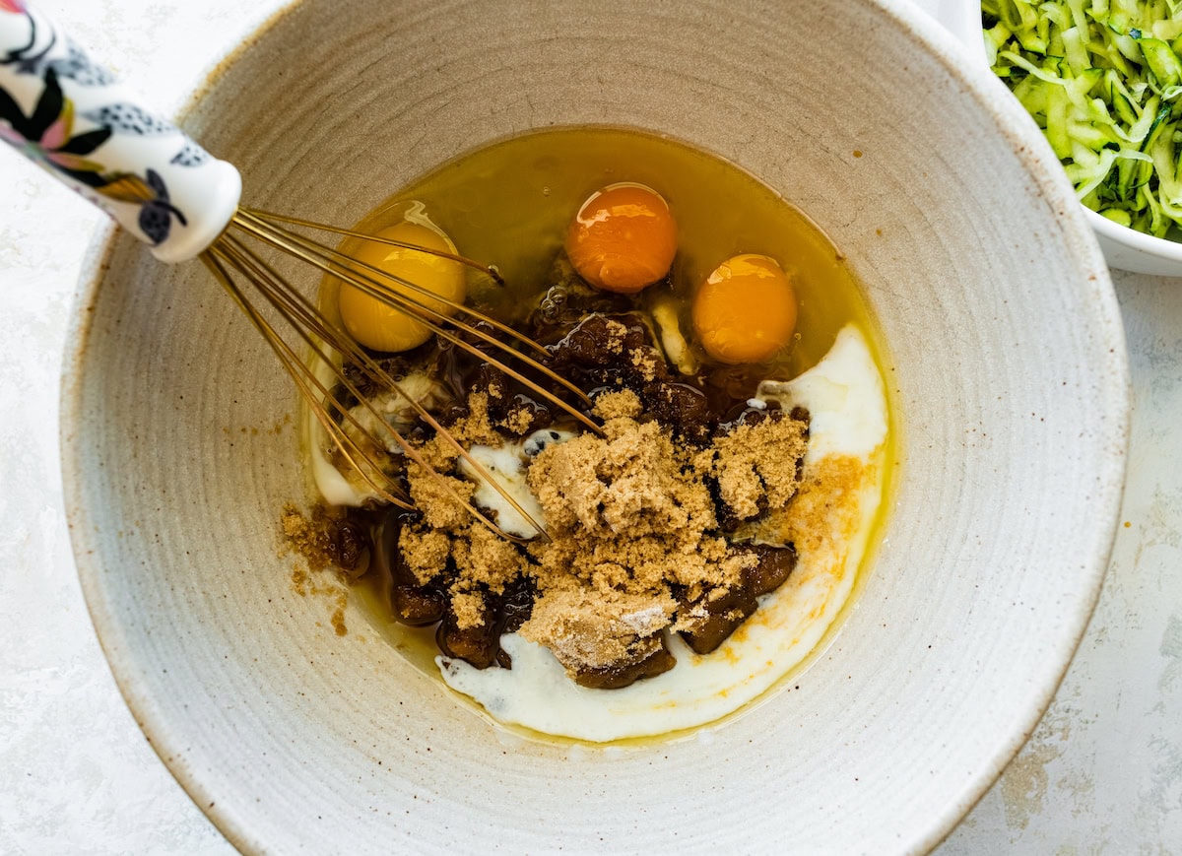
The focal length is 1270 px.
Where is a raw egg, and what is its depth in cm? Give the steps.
Pixel: (409, 270)
Opposite edges: (362, 344), (441, 230)
Size in the image = sqrt((441 - 362)**2 + (344 - 230)**2) = 139 px
True size ~ 4.5 cm
Distance from the camera = focal length * true size / size in the image = 1270 * 4.5 / 139 = 41.1 cm
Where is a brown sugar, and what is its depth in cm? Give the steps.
Pixel: (604, 526)
Opposite edges: (409, 568), (796, 484)
Size in the image = sqrt((796 - 409)**2 + (568 - 484)**2) = 396 px
True size ~ 12.3 cm
Distance from the camera = focal length * true size / size in the image = 1270 * 12.3 / 396 = 39.4 cm
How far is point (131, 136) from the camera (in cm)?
29.6
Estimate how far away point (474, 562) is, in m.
0.397
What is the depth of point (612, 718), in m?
0.403
